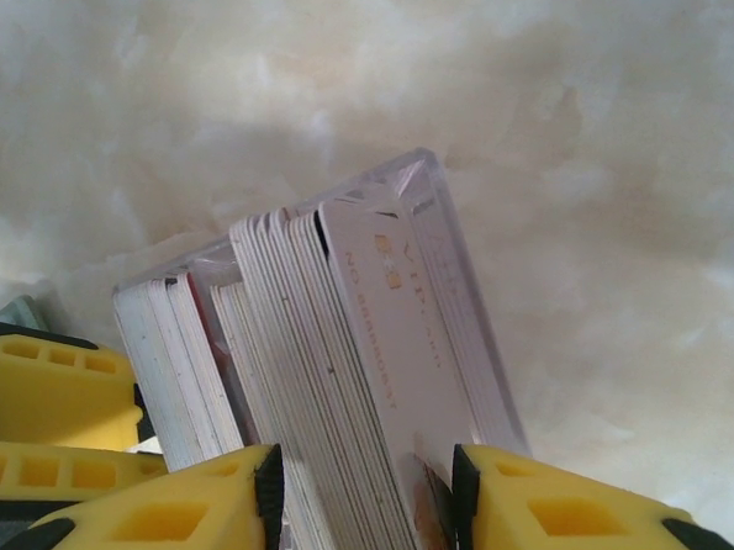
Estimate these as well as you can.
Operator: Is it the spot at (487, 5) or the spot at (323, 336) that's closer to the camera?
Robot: The spot at (323, 336).
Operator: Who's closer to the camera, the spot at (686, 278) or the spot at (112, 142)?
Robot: The spot at (686, 278).
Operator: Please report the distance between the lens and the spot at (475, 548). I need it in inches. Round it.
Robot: ~3 in.
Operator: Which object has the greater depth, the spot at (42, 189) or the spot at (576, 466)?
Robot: The spot at (42, 189).
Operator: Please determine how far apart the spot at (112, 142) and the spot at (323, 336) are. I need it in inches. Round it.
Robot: ~6 in.
